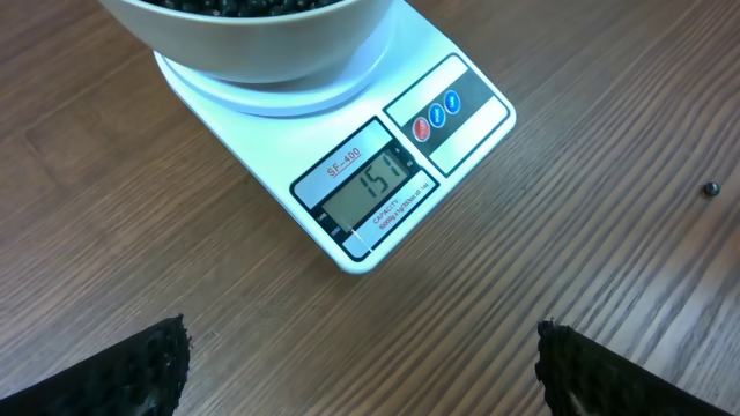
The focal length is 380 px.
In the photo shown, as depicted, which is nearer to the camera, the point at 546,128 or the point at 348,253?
the point at 348,253

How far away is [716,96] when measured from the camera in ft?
0.954

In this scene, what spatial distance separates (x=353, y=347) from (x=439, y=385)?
5.1 cm

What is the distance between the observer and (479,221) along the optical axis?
9.18 inches

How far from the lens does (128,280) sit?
0.197 meters

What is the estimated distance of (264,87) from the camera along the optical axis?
7.79 inches

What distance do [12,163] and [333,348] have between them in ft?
0.677

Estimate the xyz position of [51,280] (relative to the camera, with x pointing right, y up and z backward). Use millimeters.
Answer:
(-166, -37, -192)

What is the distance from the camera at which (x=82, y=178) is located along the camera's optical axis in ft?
0.688

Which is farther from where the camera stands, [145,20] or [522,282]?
[522,282]

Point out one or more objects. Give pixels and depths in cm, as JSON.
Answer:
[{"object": "bowl", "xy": [256, 42], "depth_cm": 14.1}, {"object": "scale", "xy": [456, 104], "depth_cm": 23.2}]

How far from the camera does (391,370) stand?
0.660 ft

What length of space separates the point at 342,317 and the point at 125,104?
0.600ft

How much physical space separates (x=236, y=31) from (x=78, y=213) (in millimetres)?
148

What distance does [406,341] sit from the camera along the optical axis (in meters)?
0.206

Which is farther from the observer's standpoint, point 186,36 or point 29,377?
point 29,377

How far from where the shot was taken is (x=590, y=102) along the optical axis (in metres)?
0.272

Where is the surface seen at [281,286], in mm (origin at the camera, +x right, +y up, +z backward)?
(-50, -42, -206)
